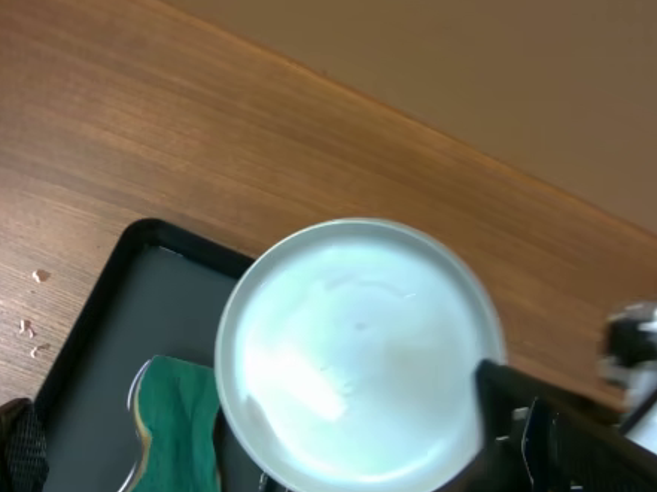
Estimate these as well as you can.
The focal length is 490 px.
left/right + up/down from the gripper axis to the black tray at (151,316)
11.1 cm left; 15.2 cm down.

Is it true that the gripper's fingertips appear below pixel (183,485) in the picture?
No.

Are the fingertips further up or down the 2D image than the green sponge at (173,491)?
Up.

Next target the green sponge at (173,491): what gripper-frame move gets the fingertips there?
7.7 cm left; 22.4 cm down; 15.6 cm forward.

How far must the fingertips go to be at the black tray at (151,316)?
Around 32.6 cm.

